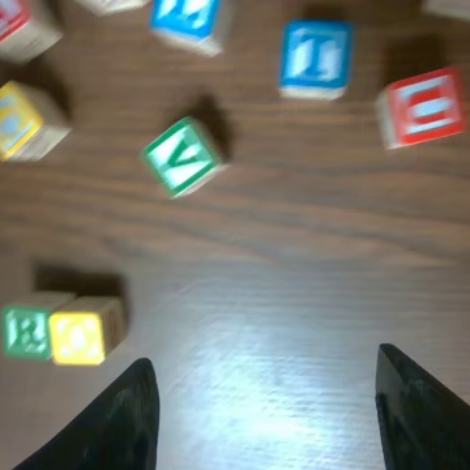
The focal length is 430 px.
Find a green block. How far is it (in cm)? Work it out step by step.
Location: (182, 157)
Endpoints: (165, 132), (202, 183)
Size in the image = sqrt((202 - 165)^2 + (183 - 132)^2) = 63 px
Real size: about 3.2 cm
Depth = focal length * real size / size in the image = 430 * 3.2 / 63 = 21.8 cm
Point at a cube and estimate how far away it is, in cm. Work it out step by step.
Location: (419, 105)
Endpoints: (413, 77), (429, 140)
Size in the image = sqrt((429 - 413)^2 + (140 - 77)^2) = 65 px
Real size: about 3.0 cm
Depth = focal length * real size / size in the image = 430 * 3.0 / 65 = 19.8 cm
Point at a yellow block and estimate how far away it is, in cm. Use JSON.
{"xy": [7, 122], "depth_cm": 22.6}
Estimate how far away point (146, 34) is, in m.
0.239
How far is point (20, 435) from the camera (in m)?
0.291
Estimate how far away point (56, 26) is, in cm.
24.3
